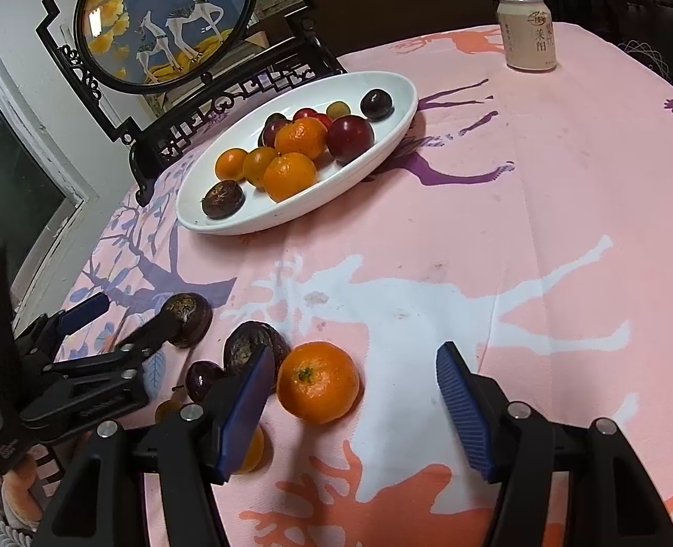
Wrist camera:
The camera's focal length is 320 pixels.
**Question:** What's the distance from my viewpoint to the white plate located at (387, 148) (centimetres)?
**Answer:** ~20.6 centimetres.

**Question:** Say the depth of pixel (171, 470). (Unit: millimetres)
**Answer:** ~56 millimetres.

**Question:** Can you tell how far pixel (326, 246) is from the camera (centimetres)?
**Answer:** ~21.2 centimetres.

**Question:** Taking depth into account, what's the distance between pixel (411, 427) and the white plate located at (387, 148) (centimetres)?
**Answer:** ~17.5 centimetres.

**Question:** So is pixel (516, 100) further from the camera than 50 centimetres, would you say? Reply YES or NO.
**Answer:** NO.

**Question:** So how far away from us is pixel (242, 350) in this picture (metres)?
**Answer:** ~0.164 metres.

